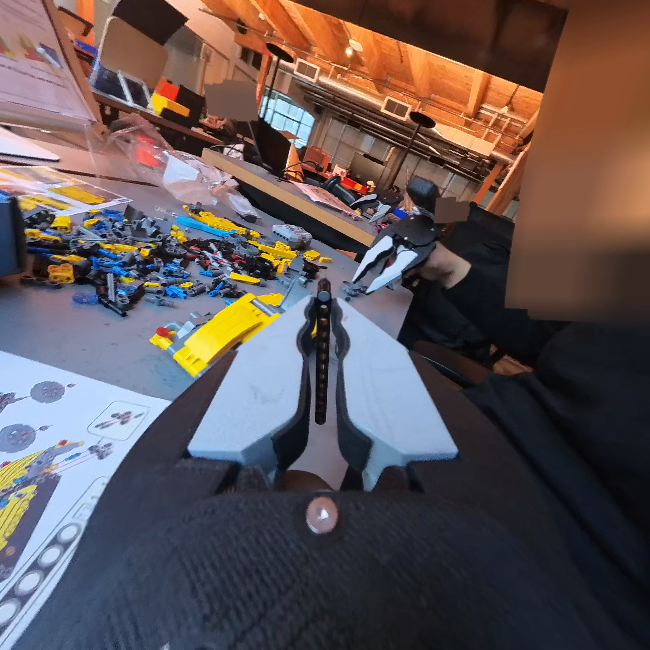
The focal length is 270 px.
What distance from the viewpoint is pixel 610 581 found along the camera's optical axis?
0.150m

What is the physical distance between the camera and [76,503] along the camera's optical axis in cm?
11.9

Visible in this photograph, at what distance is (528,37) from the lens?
2.948m

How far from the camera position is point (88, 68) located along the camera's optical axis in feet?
10.454

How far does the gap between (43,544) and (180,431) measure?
99 millimetres

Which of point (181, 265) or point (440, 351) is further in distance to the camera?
point (440, 351)

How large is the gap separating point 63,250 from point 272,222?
51.1 centimetres

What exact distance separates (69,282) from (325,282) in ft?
0.772

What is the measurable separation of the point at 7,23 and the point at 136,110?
1529mm

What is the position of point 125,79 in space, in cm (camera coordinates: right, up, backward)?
(-112.5, 138.7, -154.0)

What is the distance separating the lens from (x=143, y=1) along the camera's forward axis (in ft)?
4.261

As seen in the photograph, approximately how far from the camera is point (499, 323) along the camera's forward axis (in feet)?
1.573

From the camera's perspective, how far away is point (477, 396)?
1.008ft

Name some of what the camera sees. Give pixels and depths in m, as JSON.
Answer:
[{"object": "open instruction booklet", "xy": [52, 432], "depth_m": 0.137}, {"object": "long black holed beam", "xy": [321, 366], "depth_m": 0.146}, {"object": "table", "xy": [88, 337], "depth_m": 0.195}]

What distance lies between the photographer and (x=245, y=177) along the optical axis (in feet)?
2.581

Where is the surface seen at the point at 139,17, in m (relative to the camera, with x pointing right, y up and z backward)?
(-0.920, 1.528, -1.356)

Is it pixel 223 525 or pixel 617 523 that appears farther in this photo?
pixel 617 523

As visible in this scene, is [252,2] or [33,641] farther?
[252,2]
